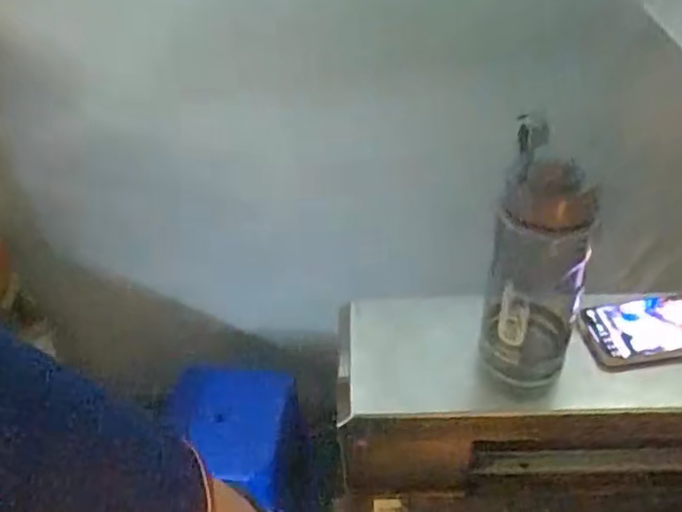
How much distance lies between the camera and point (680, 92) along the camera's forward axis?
23.06 inches

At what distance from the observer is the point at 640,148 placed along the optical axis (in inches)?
25.61

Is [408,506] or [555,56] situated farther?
[408,506]

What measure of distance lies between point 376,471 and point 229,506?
13.78 inches

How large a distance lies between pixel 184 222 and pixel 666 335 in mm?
986

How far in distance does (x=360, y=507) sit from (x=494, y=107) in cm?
44.0

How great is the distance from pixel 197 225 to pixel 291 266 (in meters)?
0.241

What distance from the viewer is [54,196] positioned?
1.281 m

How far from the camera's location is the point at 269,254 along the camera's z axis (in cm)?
143.3

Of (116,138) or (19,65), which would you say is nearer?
(19,65)

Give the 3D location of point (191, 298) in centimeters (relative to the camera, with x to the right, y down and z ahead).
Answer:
(-36.8, 10.5, 152.8)

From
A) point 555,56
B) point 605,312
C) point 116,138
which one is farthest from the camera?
point 116,138

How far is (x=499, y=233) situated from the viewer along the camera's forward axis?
552mm

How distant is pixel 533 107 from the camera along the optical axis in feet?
1.874

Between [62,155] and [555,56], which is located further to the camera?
[62,155]

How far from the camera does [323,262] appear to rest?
142.4cm

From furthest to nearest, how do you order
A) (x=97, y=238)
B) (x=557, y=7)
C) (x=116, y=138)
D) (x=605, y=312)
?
(x=97, y=238) > (x=116, y=138) > (x=605, y=312) > (x=557, y=7)

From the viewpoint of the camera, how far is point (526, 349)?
26.60 inches

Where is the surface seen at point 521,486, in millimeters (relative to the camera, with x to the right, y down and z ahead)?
(196, 250, 681)

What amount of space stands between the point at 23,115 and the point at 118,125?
0.642 feet

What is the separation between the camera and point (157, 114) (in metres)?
1.008

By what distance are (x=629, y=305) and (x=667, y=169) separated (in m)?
0.157

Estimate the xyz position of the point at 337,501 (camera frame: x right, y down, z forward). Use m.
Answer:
(-0.004, 0.265, 0.681)
